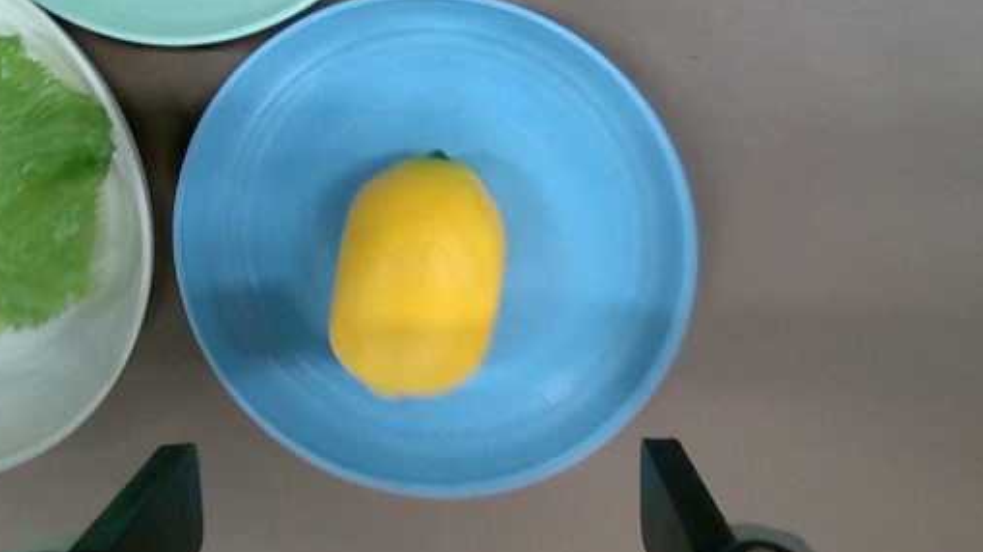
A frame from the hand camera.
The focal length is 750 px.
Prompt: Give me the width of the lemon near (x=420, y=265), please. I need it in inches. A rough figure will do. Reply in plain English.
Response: Edge to edge, the lemon near (x=420, y=265) spans 2 in.

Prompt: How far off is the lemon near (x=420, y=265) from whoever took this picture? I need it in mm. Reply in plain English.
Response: Relative to the camera, the lemon near (x=420, y=265) sits at a depth of 247 mm.

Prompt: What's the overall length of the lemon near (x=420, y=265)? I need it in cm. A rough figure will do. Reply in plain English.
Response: At its longest, the lemon near (x=420, y=265) measures roughly 9 cm.

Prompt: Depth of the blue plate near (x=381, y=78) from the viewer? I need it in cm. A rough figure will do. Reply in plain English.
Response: From the lens, the blue plate near (x=381, y=78) is about 28 cm away.

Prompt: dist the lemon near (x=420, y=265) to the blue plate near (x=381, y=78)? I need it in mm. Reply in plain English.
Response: Between the lemon near (x=420, y=265) and the blue plate near (x=381, y=78), the distance is 79 mm.

